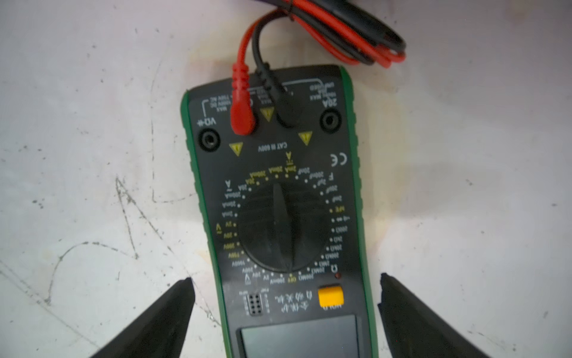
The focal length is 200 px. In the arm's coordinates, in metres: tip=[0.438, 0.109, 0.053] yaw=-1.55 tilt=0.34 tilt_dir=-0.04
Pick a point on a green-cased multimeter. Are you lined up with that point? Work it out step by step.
Green-cased multimeter: pixel (278, 184)
Spot straight below the gripper: (284, 280)
Offset right in the image ≈ -0.002 m
Offset up in the image ≈ 0.047 m
Image right, in the arm's axes = (cos(yaw), sin(yaw)) = (cos(-1.55), sin(-1.55)) = (0.021, -1.000)
Image up, in the arm's axes = (-sin(yaw), cos(yaw)) = (1.000, 0.021)
Move = offset right · image right + offset up · image up = -0.002 · (0.021, -1.000) + 0.047 · (1.000, 0.021) = (0.047, 0.003) m
Goal = tip + move = (0.438, 0.109) + (0.047, 0.003) = (0.485, 0.112) m
Distance to move = √(0.047² + 0.003²) = 0.047 m
Lined up (within 0.02 m)? 0.047 ≥ 0.02, so no
